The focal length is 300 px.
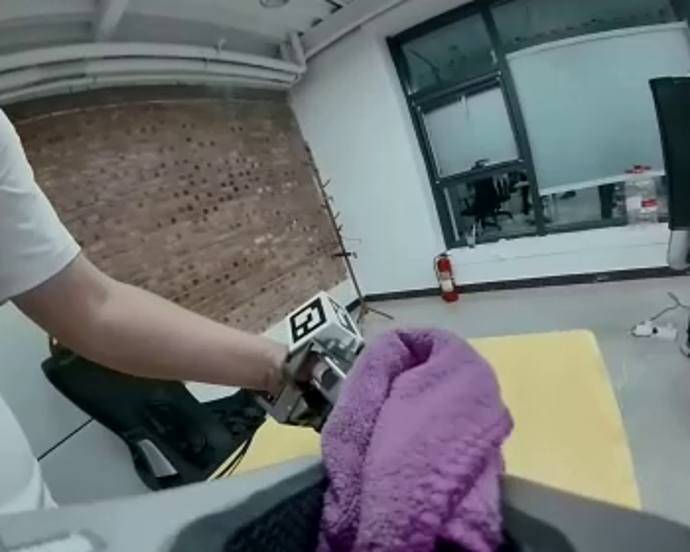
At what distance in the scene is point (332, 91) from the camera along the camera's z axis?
105.83 inches

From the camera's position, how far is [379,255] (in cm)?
300.8

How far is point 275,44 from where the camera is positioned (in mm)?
2543

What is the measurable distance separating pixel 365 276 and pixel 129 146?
2.357m

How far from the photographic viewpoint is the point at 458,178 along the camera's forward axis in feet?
8.479

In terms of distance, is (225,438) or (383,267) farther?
(383,267)

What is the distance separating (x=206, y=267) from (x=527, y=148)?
2675 millimetres

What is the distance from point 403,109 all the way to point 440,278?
155.3 centimetres

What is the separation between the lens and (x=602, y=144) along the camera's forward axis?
1.830m

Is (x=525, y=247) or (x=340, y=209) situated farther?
(x=340, y=209)

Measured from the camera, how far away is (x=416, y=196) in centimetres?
261.5

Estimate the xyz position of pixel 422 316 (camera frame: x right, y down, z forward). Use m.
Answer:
(0.675, 0.345, 2.516)

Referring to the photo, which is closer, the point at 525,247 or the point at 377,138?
the point at 525,247

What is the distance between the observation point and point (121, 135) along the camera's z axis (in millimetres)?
1721

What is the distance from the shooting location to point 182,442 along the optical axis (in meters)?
0.824

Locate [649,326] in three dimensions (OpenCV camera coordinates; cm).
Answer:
(168.3, 22.6, 116.4)

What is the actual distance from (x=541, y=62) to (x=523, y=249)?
1578mm
